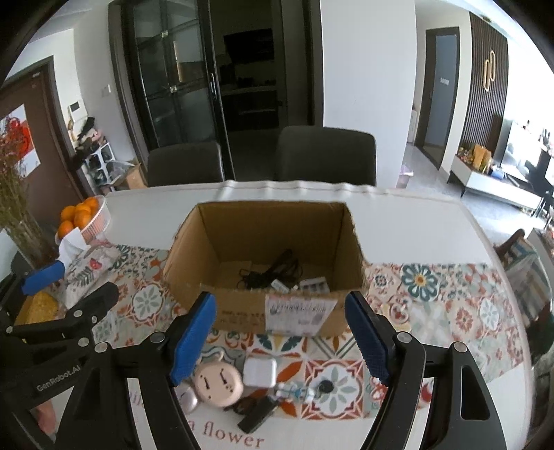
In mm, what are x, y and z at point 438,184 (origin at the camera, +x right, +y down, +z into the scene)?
(1896, -647, 1975)

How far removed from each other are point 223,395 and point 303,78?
161.5 cm

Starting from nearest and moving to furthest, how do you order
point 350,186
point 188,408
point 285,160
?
1. point 188,408
2. point 350,186
3. point 285,160

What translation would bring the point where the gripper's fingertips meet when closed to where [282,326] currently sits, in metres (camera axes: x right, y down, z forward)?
(0.001, 0.082, 0.143)

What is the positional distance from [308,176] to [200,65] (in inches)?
48.52

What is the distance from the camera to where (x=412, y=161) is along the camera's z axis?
94.40 inches

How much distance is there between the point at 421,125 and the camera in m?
2.572

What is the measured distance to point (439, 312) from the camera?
305 millimetres

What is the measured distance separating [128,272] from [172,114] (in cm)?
150.9

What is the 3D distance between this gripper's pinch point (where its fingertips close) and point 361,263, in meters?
0.126

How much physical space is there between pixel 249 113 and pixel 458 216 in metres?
3.252

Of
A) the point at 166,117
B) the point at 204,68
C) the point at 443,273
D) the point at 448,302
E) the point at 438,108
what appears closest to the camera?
the point at 448,302

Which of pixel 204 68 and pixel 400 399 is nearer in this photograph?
pixel 400 399

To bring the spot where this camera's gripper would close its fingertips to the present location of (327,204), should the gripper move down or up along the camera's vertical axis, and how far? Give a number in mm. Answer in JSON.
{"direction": "up", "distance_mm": 85}

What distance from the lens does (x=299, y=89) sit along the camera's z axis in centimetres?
122.4

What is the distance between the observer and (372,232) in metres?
0.465

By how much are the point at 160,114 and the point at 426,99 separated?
362.1 cm

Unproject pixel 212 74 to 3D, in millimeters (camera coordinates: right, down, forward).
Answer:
(-469, -1129, 1094)

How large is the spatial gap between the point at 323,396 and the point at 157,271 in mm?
414

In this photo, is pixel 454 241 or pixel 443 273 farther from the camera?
pixel 454 241

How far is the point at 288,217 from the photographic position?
321mm

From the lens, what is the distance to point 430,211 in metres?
0.508

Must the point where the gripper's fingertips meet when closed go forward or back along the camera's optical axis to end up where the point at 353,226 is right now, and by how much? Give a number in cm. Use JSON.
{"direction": "forward", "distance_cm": 12.9}

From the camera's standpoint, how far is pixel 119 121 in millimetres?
1240

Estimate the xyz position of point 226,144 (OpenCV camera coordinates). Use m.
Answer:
(-0.414, -0.728, 1.514)

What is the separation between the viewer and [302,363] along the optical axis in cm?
28.3

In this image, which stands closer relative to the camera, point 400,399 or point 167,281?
point 400,399
